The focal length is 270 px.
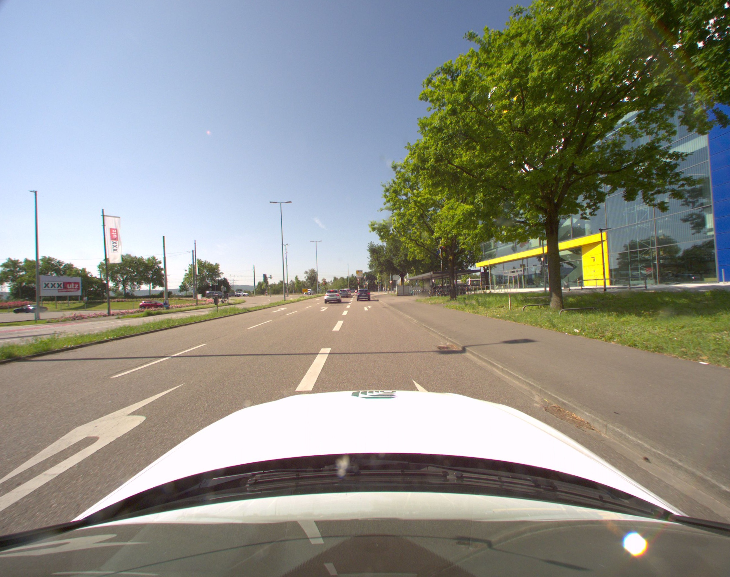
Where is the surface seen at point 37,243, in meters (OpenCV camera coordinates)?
(-34.94, -4.49, 28.65)

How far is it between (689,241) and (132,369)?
31282 mm

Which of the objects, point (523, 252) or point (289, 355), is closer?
point (289, 355)

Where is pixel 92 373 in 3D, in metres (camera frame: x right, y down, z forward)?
(-5.34, 1.64, 5.26)

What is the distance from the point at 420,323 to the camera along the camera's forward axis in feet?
36.8

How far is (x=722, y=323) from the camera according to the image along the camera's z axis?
20.1 ft

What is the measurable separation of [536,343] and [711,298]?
8.06 m

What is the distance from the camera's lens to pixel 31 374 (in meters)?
5.33

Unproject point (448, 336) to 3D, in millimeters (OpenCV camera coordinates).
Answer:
(2296, 1427, 7975)

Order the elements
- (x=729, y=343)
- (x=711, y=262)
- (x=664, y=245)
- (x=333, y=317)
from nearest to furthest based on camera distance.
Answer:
(x=729, y=343)
(x=333, y=317)
(x=711, y=262)
(x=664, y=245)

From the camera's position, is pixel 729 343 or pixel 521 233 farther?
pixel 521 233

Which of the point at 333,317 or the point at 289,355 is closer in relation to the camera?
the point at 289,355

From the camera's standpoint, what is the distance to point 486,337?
7.50m

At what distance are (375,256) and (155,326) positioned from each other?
35.0 metres

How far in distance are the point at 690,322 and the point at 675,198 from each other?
5.52 meters

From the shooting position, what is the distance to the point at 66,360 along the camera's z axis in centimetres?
640

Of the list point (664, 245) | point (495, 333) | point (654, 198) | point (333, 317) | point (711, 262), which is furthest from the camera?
point (664, 245)

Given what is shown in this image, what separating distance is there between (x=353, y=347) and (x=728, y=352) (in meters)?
6.97

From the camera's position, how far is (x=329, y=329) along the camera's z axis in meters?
10.6

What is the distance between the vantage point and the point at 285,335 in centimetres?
924

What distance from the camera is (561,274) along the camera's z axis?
1108 cm

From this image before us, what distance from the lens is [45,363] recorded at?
244 inches

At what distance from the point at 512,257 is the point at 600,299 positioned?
30.4m
